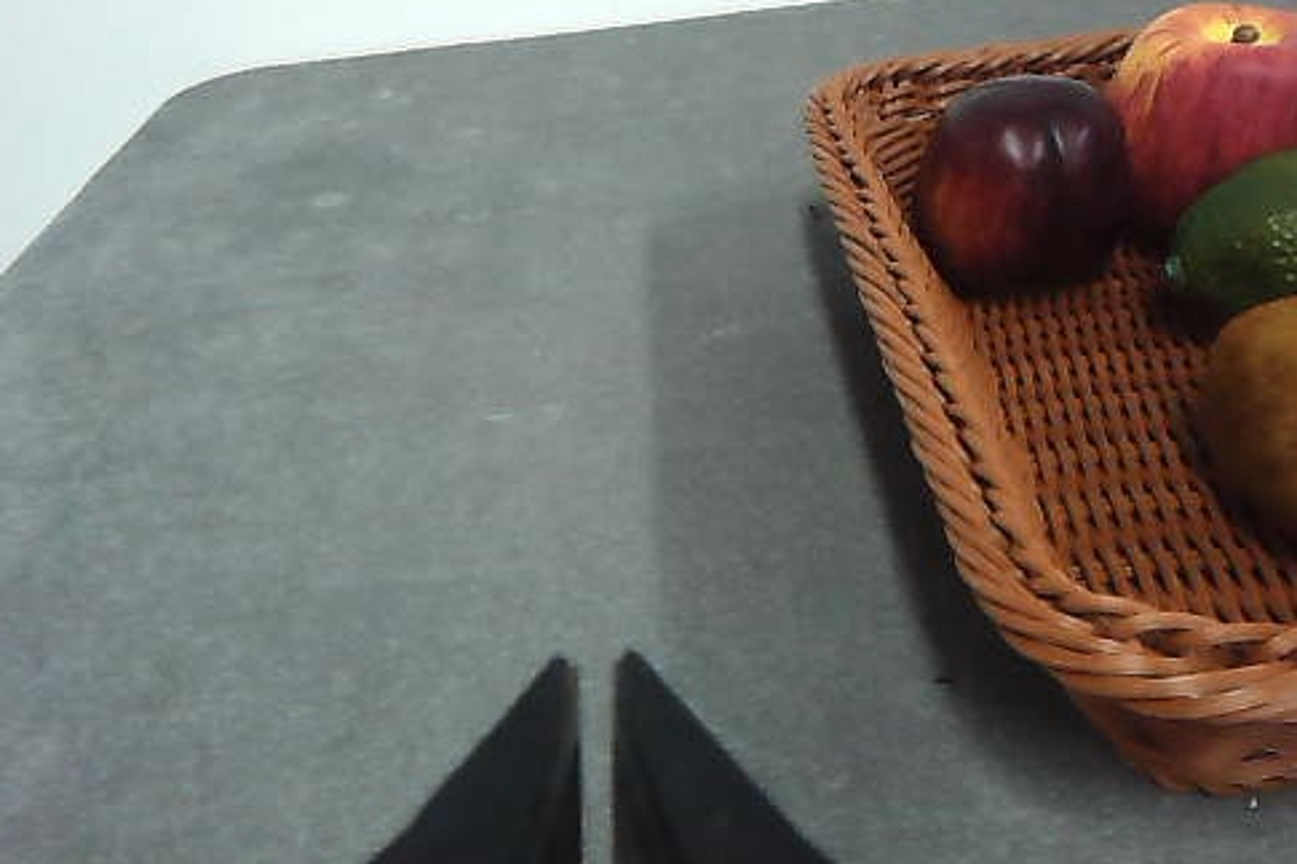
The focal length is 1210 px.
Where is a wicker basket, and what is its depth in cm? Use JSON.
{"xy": [899, 346], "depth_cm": 27.9}
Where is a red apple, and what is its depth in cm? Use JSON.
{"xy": [1242, 92], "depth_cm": 34.3}
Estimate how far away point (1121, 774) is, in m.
0.24
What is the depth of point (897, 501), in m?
0.32
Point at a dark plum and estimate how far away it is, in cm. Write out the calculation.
Pixel: (1025, 177)
Edges: (1007, 80), (1033, 289)
Size in pixels = sqrt((1033 - 1007)**2 + (289 - 80)**2) = 211 px
Real size ~ 6.3 cm
Distance = focal length * real size / size in pixels = 1210 * 6.3 / 211 = 36.1 cm
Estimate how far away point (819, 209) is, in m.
0.47
